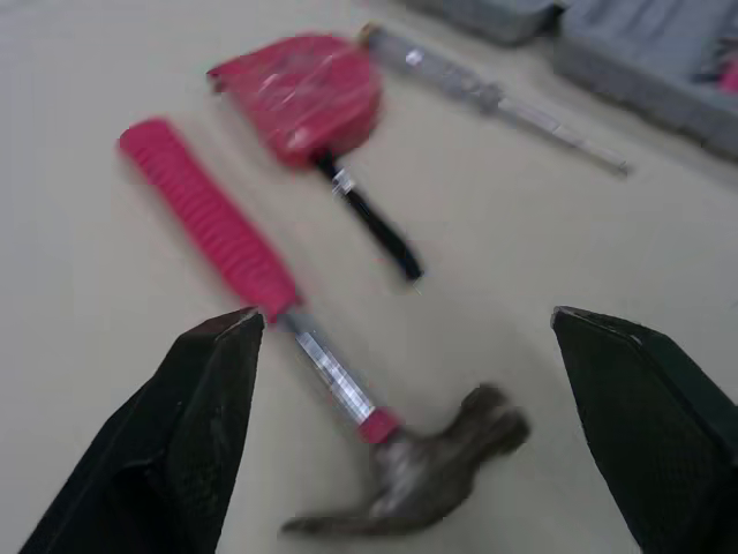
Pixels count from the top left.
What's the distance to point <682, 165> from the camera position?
About 18.6 cm.
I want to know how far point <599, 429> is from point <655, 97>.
About 18.0 cm.
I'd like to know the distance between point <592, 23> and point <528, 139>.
About 7.9 cm.
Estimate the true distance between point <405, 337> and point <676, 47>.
About 18.6 cm.
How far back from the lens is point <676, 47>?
About 20.6 cm.
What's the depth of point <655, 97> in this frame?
About 19.9 cm.
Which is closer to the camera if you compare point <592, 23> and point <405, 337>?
Point <405, 337>.
